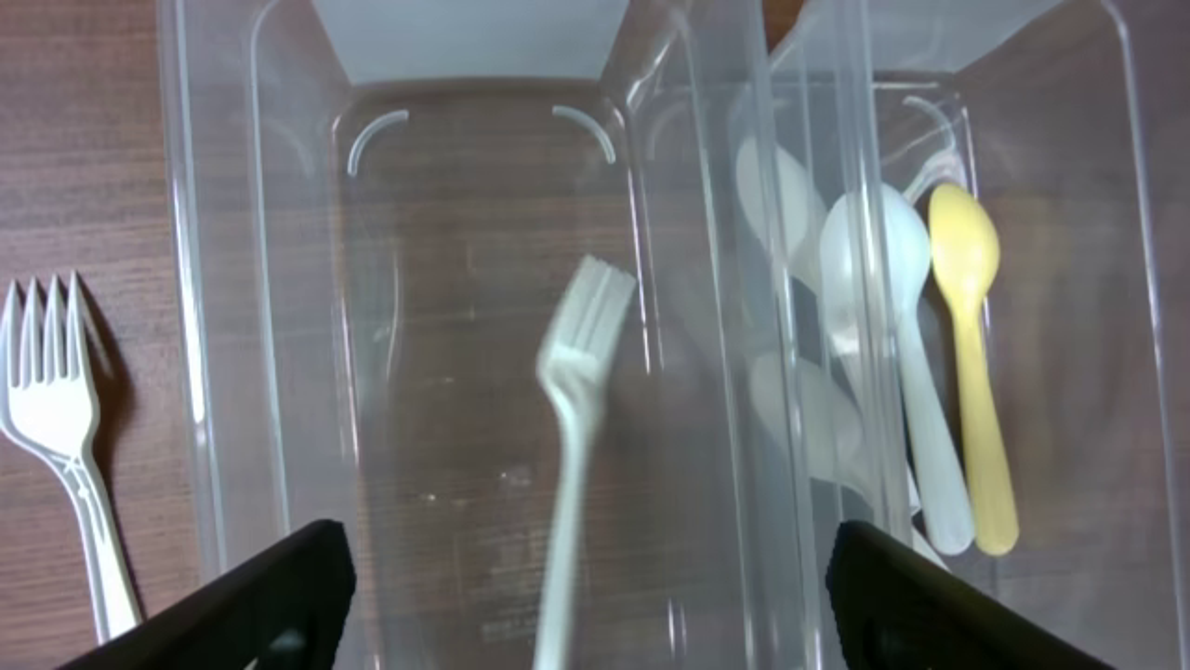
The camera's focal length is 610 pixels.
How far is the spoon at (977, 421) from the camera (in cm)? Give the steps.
Real size ≈ 15.5 cm
Edges: (961, 191), (986, 551)
Size in pixels = √((986 - 961)² + (551 - 191)²) = 361 px
Distance from the camera = focal length · real size / size in pixels = 610 · 15.5 / 361 = 26.2 cm
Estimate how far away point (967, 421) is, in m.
0.256
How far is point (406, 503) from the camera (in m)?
0.223
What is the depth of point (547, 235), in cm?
23.4
